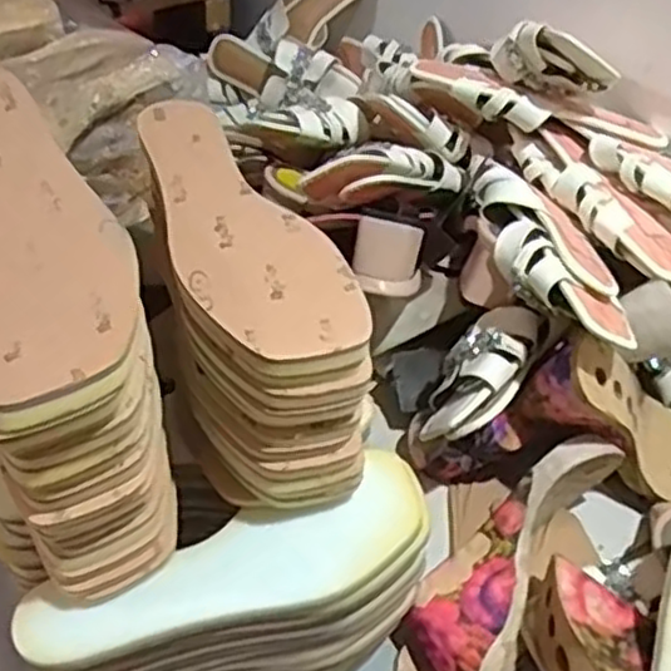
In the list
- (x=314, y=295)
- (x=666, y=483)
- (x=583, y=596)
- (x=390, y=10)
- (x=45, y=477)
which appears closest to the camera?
(x=45, y=477)

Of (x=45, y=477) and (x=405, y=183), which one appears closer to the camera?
(x=45, y=477)

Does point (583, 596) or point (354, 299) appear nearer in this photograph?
point (354, 299)

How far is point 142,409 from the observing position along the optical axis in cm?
40.6

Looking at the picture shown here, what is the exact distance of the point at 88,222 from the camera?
0.41 meters

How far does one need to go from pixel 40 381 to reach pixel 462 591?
1.240 feet

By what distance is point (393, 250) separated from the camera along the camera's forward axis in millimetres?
666

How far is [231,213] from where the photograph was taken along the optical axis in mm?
479

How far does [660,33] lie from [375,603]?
55.2cm

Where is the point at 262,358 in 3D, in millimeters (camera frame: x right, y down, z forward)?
(-36, 11, 411)

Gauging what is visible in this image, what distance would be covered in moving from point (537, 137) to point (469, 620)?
1.412 feet

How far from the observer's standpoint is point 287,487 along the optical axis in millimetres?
482

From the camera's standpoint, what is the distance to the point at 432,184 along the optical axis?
77.9cm

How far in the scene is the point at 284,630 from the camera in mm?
505

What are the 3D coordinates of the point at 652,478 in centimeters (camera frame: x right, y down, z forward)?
(26.9, 12.1, 71.4)

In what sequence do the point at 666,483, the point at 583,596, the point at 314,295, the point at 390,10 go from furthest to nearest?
1. the point at 390,10
2. the point at 666,483
3. the point at 583,596
4. the point at 314,295

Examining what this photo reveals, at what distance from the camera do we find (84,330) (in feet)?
1.21

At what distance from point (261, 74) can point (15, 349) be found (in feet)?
2.85

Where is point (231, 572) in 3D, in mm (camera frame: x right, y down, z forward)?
(-61, 138, 491)

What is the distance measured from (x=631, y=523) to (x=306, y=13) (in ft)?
2.49

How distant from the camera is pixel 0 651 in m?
0.62

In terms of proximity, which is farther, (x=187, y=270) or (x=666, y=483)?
(x=666, y=483)

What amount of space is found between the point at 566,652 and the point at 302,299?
12.55 inches
